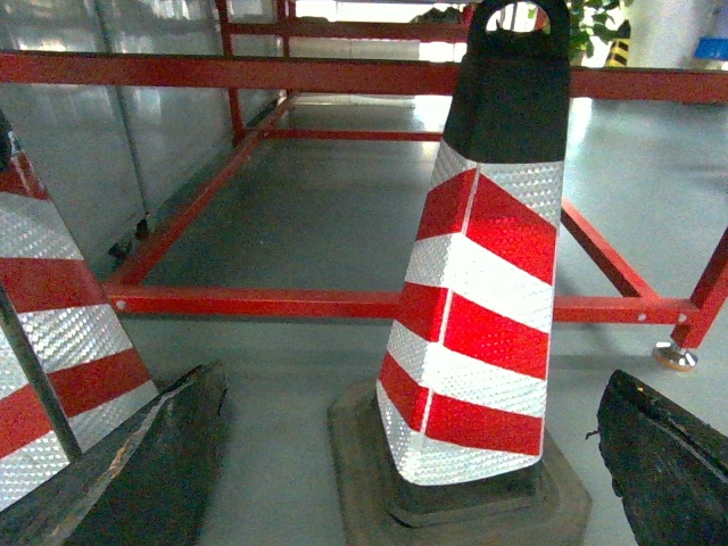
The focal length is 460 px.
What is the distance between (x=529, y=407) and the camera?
1.911 ft

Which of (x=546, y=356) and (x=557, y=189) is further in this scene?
(x=546, y=356)

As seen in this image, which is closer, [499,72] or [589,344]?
[499,72]

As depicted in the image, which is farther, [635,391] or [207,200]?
[207,200]

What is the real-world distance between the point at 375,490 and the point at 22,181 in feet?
1.92

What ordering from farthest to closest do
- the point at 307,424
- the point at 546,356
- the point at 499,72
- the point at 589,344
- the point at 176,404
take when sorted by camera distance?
the point at 589,344 > the point at 307,424 > the point at 546,356 > the point at 499,72 > the point at 176,404

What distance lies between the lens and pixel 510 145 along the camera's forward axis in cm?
44.1

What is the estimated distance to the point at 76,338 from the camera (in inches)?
20.55

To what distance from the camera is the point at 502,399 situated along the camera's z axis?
56.6 centimetres

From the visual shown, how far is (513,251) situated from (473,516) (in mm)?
386

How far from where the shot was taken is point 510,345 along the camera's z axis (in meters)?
0.54

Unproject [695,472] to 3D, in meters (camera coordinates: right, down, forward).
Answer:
(0.051, 0.030, 0.073)

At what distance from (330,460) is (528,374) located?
0.36 m

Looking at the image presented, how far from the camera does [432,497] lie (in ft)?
2.01

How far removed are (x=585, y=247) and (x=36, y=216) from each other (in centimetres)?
114.4

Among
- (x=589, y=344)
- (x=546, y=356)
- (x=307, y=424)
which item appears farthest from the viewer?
(x=589, y=344)

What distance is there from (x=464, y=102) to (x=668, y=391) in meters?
0.77

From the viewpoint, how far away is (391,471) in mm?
652

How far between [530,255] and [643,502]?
42.9 cm

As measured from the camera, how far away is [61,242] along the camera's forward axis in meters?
0.52

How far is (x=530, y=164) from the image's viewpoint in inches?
17.78

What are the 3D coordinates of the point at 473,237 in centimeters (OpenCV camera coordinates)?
(10.1, -4.8, 46.9)

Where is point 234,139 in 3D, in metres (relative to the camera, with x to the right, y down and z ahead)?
(-0.623, -0.650, 2.055)
